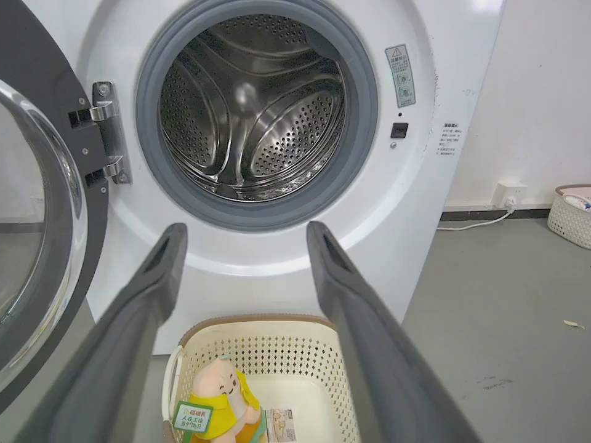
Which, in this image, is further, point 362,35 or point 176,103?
point 176,103

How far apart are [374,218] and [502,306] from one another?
58.1cm

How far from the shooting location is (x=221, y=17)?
13.34 inches

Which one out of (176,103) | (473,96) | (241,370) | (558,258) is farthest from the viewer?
(558,258)

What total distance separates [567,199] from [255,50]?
4.010 ft

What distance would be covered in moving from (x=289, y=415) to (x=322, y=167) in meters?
0.444

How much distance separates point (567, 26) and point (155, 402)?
58.16 inches

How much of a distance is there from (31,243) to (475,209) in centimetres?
131.7

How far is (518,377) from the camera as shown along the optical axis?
67.1cm

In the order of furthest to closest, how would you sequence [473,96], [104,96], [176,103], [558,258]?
[558,258]
[176,103]
[473,96]
[104,96]

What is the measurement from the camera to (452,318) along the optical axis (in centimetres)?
80.0

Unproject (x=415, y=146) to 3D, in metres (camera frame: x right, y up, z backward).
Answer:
(0.177, 0.112, -0.469)

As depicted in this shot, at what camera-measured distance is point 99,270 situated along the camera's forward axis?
0.459 m

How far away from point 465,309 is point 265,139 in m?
0.683

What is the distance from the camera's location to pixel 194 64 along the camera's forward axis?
66.7 centimetres

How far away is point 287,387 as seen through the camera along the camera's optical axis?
0.588m

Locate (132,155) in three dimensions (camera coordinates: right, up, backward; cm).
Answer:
(-23.5, 9.4, -40.2)

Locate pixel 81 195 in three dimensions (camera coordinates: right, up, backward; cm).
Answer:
(-18.8, 2.2, -24.0)

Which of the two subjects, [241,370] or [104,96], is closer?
[104,96]

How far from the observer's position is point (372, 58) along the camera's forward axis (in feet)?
1.317

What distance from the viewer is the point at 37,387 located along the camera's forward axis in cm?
50.1

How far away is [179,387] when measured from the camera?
16.89 inches

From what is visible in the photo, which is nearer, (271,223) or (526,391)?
(271,223)
